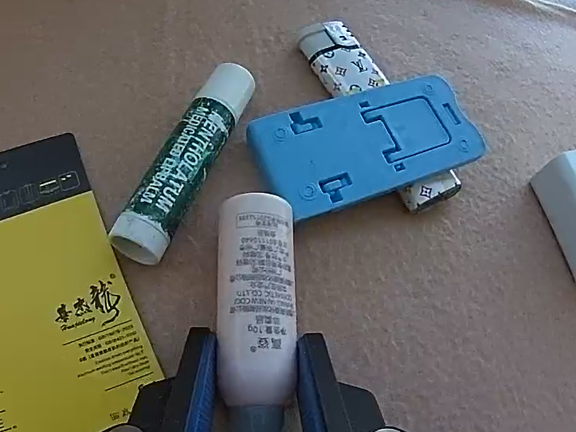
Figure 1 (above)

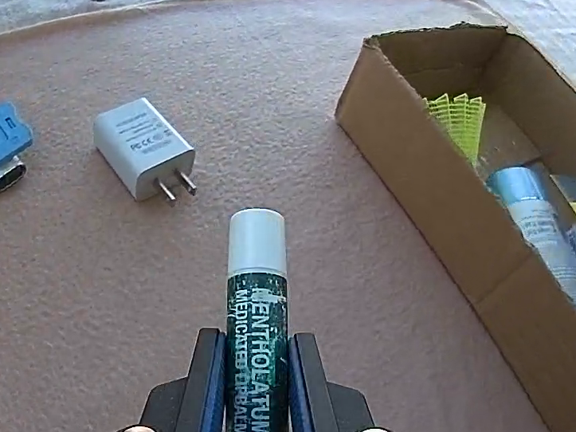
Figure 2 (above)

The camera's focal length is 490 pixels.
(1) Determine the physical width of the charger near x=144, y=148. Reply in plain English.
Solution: About 0.038 m, judging by the image.
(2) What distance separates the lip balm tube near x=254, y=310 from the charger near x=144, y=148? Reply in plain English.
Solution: 0.143 m or so.
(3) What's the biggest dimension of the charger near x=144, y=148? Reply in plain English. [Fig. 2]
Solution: It measures roughly 0.055 m.
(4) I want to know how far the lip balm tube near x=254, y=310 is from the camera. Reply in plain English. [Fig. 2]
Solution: Looks like 0.119 m.
